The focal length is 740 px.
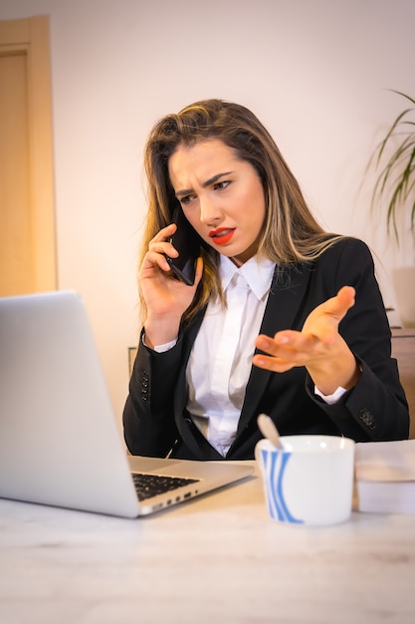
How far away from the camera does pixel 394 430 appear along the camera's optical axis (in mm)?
1267

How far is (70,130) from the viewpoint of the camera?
10.9 feet

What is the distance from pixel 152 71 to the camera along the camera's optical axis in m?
3.22

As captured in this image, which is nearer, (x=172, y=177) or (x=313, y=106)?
(x=172, y=177)

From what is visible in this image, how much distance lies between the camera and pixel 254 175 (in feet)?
5.45

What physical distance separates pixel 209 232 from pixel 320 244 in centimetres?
24

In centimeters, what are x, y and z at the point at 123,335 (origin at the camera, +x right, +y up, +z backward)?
(-37, -10, -328)

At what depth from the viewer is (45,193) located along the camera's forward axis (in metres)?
3.34

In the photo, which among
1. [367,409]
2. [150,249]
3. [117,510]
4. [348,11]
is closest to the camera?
[117,510]

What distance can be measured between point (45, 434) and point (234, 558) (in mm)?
278

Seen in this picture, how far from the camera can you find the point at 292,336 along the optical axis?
883 mm

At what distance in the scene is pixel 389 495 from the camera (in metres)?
0.78

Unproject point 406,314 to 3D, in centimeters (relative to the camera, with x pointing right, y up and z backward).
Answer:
(81, -1, -300)

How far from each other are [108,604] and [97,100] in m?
2.99

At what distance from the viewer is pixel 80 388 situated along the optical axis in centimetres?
75

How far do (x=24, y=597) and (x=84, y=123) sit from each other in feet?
9.64

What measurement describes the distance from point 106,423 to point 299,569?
24 cm

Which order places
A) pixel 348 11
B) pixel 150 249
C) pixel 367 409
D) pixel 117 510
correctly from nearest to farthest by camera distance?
pixel 117 510 < pixel 367 409 < pixel 150 249 < pixel 348 11

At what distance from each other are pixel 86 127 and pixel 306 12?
1.06 m

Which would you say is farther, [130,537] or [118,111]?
[118,111]

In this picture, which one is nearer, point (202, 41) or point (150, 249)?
point (150, 249)

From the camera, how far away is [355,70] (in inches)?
118

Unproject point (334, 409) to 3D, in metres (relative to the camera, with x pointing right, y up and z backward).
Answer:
(0.20, -0.16, -1.18)
